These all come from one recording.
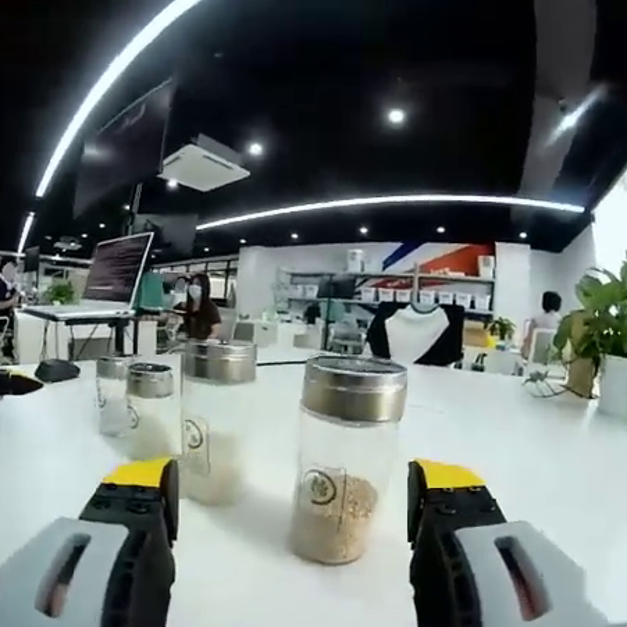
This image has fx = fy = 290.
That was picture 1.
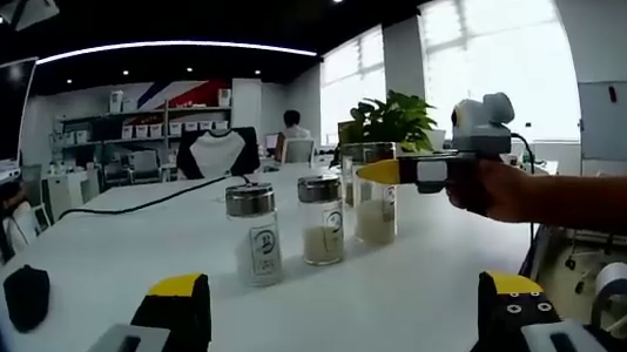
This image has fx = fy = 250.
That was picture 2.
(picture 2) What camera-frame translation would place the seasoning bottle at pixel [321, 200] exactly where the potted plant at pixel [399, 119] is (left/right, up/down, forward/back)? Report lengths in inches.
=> 9.9 inches right, 9.3 inches up, 30.8 inches forward
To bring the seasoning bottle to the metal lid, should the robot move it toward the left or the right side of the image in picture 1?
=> left
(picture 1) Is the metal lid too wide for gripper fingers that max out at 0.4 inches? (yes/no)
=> yes
